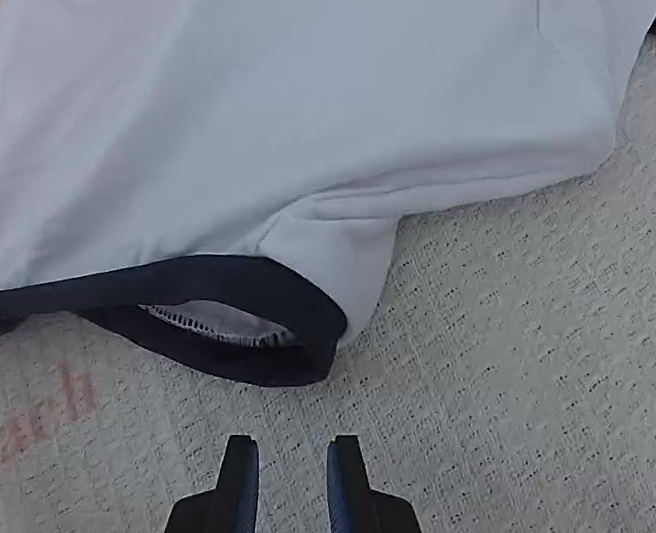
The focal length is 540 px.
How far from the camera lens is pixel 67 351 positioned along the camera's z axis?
194 millimetres

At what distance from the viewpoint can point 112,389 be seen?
0.184 m

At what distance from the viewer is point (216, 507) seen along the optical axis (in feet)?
0.302

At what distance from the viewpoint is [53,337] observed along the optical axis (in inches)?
7.75

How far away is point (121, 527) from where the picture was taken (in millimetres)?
167

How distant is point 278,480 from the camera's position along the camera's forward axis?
16.2 centimetres

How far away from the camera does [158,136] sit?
0.153 m
